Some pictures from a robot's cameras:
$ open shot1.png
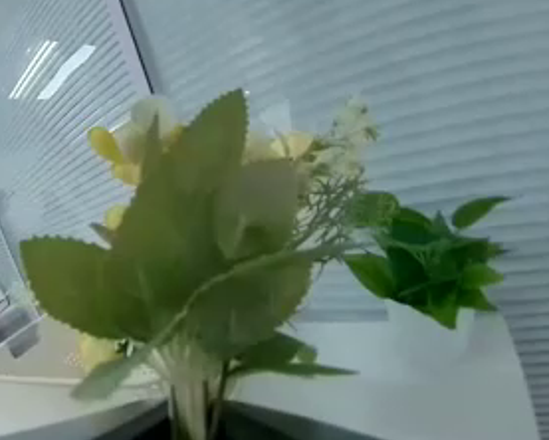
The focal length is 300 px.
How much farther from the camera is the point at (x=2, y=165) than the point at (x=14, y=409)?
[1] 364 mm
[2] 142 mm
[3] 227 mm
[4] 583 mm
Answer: 4
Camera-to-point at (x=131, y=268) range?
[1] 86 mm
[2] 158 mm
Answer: 1
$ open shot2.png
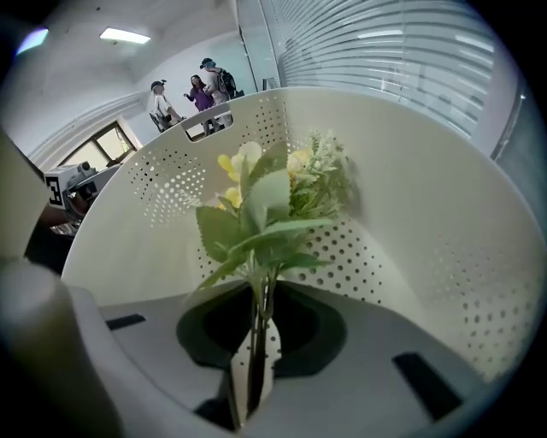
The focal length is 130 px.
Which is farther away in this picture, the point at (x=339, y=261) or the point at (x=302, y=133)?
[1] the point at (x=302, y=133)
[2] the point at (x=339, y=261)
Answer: 1
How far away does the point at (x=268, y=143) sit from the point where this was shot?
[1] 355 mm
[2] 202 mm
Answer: 2
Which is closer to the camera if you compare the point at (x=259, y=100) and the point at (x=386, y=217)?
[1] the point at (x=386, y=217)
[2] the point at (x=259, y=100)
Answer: 1
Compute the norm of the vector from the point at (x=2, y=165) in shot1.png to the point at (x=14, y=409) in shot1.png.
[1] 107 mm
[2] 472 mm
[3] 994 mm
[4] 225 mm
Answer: 3
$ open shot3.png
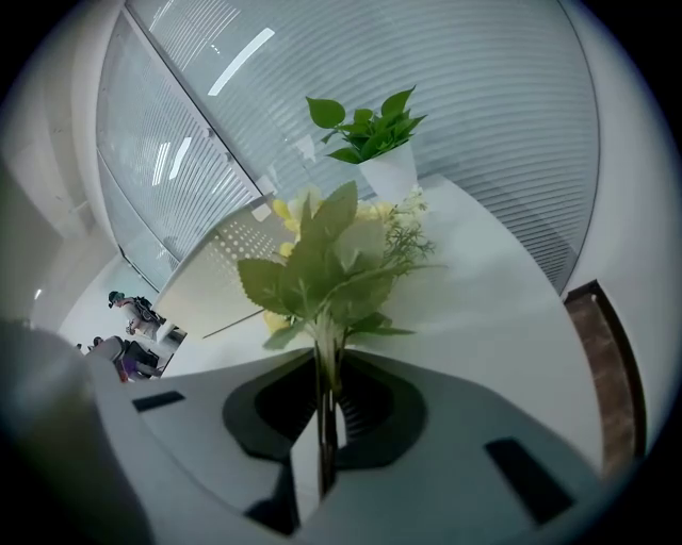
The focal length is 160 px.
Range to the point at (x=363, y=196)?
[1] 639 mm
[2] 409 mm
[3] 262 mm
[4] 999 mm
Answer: 2
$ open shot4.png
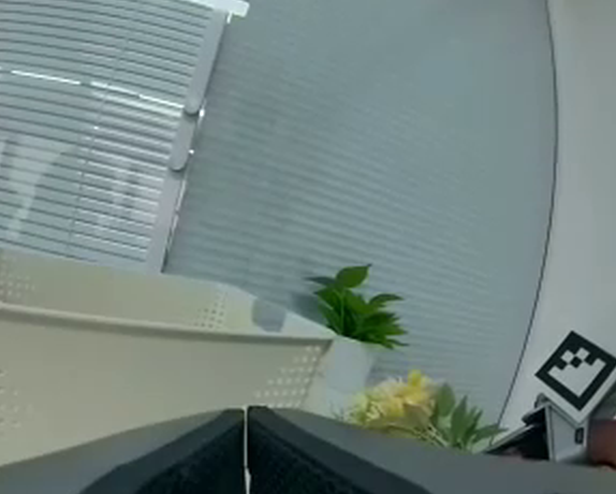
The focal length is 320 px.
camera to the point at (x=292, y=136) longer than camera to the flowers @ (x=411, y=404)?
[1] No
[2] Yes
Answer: 2
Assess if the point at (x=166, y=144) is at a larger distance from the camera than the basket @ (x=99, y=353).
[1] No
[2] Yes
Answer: 2
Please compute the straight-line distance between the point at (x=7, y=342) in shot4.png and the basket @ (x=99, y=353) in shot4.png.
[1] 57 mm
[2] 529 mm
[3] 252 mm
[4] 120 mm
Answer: 1
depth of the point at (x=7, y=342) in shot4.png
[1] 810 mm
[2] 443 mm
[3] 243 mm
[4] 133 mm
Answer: 4
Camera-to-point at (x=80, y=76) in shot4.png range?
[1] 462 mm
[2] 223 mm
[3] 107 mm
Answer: 1
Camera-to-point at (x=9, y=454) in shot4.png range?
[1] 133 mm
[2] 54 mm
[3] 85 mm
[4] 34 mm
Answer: 1
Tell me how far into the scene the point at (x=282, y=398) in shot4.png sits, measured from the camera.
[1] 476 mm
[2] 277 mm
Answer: 2
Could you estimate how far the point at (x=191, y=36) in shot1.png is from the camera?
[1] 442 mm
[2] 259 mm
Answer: 1
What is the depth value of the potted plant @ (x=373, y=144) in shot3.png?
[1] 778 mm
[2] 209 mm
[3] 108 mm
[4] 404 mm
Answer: 2
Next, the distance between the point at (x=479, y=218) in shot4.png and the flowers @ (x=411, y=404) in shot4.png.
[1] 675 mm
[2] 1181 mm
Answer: 1
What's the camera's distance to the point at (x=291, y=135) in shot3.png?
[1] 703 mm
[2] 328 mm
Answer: 2
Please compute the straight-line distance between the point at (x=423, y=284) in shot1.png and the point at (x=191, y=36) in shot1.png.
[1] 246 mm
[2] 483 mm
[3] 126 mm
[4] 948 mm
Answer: 2
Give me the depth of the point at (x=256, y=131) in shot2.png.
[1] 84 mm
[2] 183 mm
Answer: 2
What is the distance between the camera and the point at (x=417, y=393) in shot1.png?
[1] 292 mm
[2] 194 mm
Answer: 1
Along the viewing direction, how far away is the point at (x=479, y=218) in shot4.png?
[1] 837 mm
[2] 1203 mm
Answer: 1
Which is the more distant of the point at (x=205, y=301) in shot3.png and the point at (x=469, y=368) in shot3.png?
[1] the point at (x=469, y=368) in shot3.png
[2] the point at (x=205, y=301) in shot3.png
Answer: 2
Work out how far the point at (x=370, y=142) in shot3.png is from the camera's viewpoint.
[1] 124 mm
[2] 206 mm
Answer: 2
